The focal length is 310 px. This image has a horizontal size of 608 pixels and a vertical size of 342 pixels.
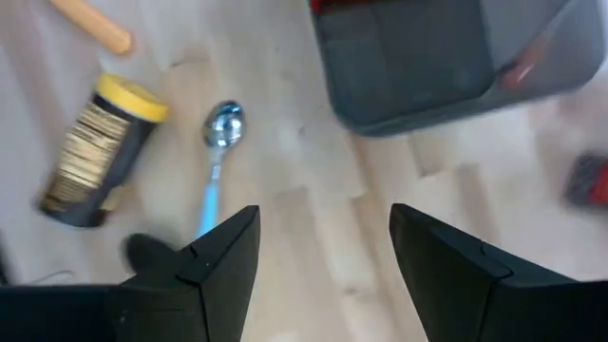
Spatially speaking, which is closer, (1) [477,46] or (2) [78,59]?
(1) [477,46]

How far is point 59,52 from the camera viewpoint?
25.6 cm

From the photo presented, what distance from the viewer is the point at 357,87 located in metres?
0.238

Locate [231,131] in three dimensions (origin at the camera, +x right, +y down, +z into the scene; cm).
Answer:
(-5.5, -2.9, 24.0)

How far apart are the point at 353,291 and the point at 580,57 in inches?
8.31

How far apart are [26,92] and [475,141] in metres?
0.371

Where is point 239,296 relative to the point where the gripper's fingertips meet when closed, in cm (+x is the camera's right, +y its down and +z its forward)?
(-2.7, 1.5, -2.7)

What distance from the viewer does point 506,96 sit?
21.6 centimetres

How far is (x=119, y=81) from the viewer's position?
0.704ft

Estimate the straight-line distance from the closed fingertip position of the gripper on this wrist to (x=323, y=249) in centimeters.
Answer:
15.0

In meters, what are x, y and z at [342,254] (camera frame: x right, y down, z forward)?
(0.032, 0.068, 0.250)

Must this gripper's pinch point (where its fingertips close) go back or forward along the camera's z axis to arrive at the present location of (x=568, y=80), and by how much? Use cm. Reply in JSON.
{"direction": "forward", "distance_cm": 4.7}

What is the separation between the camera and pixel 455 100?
232 mm

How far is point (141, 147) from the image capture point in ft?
0.740

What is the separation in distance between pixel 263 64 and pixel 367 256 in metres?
0.174

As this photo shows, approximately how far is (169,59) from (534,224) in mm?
316

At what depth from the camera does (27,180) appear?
0.874 feet

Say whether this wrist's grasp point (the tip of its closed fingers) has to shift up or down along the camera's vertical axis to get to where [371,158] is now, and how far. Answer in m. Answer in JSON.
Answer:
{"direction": "up", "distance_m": 0.027}

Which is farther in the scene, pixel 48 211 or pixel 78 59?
pixel 78 59

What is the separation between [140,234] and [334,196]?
6.07 inches

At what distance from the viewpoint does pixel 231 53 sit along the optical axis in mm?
245

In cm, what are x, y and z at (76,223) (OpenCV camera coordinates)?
(-16.2, 3.9, 21.9)

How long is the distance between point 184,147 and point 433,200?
20.4 cm

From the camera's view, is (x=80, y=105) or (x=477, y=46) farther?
(x=80, y=105)

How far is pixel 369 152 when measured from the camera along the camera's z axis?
24.3 centimetres
